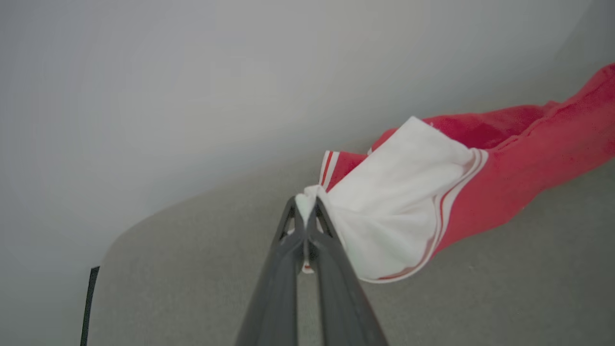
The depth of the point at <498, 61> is 0.451 metres.
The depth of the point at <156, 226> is 0.355 metres.
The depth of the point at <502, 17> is 0.381 metres.
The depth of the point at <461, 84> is 0.473 metres.
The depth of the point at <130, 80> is 0.319 metres.
